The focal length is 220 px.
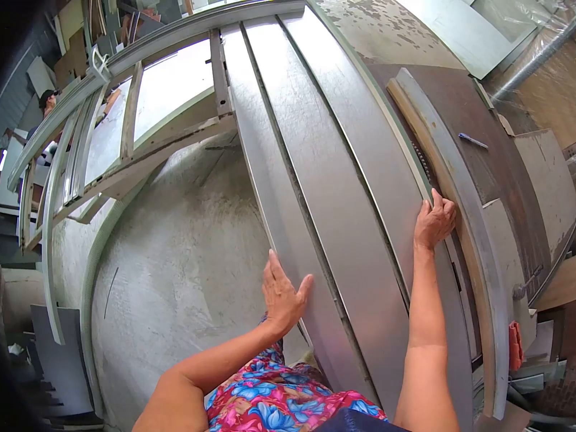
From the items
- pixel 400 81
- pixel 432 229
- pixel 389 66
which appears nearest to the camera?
pixel 432 229

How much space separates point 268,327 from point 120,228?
137.4 centimetres

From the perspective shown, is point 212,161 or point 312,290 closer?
point 312,290

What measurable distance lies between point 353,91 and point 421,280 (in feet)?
1.634

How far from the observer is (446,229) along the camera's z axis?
0.384 m

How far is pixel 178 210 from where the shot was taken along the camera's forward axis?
4.179 ft

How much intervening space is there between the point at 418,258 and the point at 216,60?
77.2 cm

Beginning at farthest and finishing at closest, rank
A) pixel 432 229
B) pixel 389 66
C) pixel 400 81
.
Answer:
pixel 389 66, pixel 400 81, pixel 432 229

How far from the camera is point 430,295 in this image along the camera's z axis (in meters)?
0.334

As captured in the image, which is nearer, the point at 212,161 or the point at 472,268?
the point at 472,268

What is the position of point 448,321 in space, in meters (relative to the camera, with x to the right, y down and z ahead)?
(0.383, 0.265, 0.395)

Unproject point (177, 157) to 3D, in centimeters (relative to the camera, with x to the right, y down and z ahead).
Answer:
(-75.4, -38.6, 132.7)

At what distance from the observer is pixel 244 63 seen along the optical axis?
21.30 inches

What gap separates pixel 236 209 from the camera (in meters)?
1.287

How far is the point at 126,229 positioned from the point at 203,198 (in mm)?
596

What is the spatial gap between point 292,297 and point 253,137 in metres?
0.355

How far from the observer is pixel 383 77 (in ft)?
1.698

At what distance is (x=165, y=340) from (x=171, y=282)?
1.228 ft

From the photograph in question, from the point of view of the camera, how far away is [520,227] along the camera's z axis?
43.6 centimetres

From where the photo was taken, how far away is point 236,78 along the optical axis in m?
0.528

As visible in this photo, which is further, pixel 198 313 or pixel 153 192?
pixel 153 192

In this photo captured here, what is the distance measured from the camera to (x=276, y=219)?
45.4 cm

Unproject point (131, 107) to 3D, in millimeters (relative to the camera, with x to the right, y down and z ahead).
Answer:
(-546, -361, 551)
